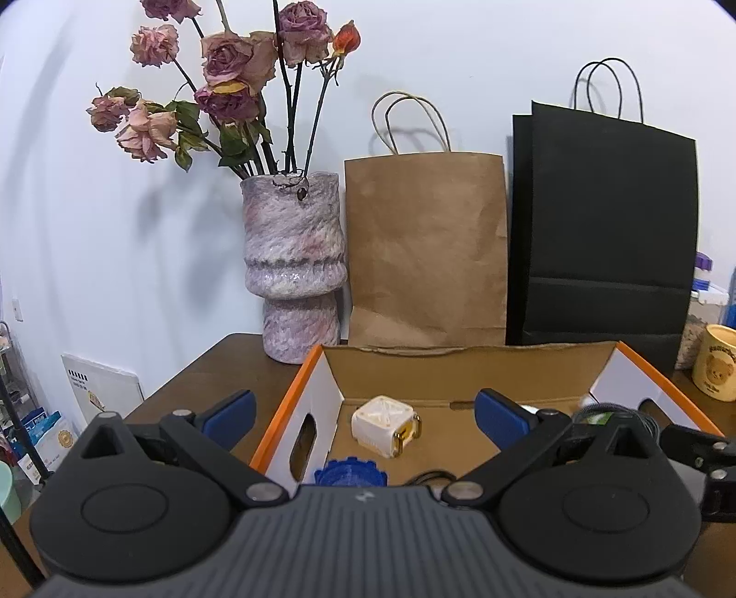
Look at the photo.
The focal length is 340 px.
Any idea how wide the white cube charger is?
=> Roughly 2.0 inches.
How much distance separates the camera from the open cardboard box?
=> Roughly 12.6 inches.
Which object lies further away from the lens, the brown paper bag or the blue ridged cap?
=> The brown paper bag.
Looking at this photo, what's the depth of the white cube charger?
=> Roughly 10.3 inches.
I need the actual distance from the blue ridged cap at x=352, y=472 to the open cardboard box at x=460, y=364, not the on-screen one.
=> Roughly 6.0 inches.
